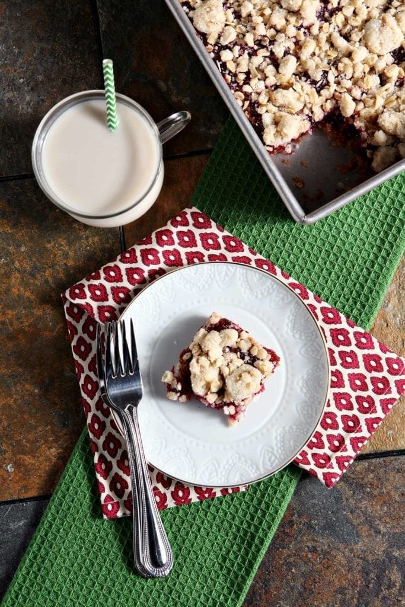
Tell me the actual length of the silver fork. Give it in cm. Roughly is fine. Return JSON.
Answer:
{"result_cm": 18}
What is the true 3D distance from the white plate at pixel <201, 426> to the crumb bar slice at pixel <221, 368> in cm? Roughly is fine. Return JSON.
Answer:
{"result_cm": 5}
will need to grip the white plate, how wide is it
Give it in cm. Roughly is fine. Return JSON.
Answer:
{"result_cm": 16}
Measure the width of the crumb bar slice at pixel <221, 368> from the image. Give it in cm. Roughly is fine. Return JSON.
Answer:
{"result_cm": 7}
